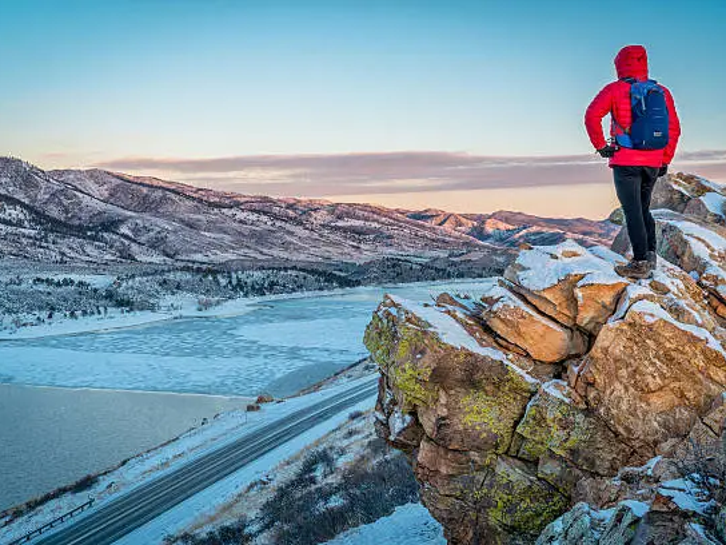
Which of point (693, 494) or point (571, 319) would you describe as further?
point (571, 319)

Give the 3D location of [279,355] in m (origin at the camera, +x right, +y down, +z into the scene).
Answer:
(-6.54, 6.54, 46.36)

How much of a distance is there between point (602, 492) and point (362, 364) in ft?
111

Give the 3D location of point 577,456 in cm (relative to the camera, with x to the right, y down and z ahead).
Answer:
(256, 220, 712)

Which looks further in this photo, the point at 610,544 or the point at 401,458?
the point at 401,458

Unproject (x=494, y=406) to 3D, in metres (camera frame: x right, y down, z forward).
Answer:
(1.71, 1.74, 7.73)

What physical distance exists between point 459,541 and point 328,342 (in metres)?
43.2

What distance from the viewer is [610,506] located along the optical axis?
5612 mm

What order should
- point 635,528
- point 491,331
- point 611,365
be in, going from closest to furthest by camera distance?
point 635,528
point 611,365
point 491,331

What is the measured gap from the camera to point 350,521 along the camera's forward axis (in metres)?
14.4

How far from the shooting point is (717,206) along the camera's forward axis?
10187mm

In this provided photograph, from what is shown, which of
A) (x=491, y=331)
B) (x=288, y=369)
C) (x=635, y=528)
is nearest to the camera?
(x=635, y=528)

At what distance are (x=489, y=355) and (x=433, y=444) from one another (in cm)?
149

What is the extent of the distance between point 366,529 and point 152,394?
88.7ft

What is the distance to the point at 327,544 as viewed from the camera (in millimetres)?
13139

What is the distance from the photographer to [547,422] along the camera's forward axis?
23.9 ft

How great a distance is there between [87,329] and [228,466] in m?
43.7

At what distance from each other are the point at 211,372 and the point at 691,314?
3794 centimetres

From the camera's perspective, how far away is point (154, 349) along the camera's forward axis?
49.8m

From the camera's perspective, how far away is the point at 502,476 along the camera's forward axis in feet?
25.1

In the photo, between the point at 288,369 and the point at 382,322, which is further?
the point at 288,369

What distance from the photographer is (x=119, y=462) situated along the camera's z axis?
25146 millimetres

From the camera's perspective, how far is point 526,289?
26.4 feet
